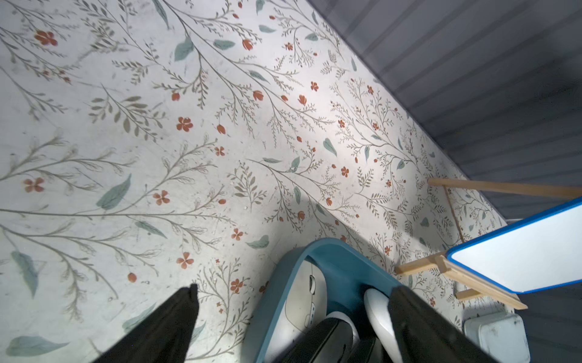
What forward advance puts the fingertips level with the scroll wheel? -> 9.3cm in the pointing direction.
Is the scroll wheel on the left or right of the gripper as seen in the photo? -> From what I can see, right.
